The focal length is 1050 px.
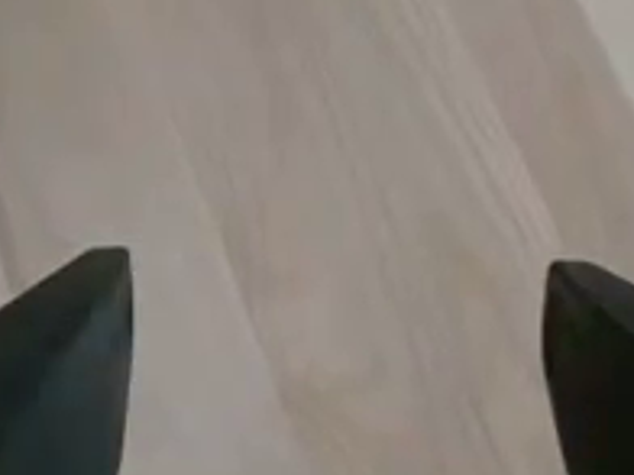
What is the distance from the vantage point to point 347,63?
27.9 cm

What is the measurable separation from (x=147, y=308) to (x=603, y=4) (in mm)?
182

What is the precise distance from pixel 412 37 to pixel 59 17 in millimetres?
99

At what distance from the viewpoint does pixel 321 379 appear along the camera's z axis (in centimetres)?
24.4

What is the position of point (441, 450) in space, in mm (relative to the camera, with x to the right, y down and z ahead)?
(28, 48, 250)

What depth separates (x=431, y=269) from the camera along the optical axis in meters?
0.267

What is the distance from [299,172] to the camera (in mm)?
261

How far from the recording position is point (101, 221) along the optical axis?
23.5cm

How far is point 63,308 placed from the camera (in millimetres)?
89

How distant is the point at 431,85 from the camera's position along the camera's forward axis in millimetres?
288

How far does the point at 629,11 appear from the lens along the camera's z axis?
1.089ft

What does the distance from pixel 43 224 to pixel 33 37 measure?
4.8 centimetres

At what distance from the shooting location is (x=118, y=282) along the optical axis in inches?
3.84

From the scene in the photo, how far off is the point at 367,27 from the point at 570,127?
6.6 cm

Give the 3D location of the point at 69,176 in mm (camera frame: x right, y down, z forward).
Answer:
(-56, -14, 236)

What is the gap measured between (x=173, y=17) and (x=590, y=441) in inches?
7.48

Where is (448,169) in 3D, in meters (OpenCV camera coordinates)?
(0.034, -0.019, 0.280)
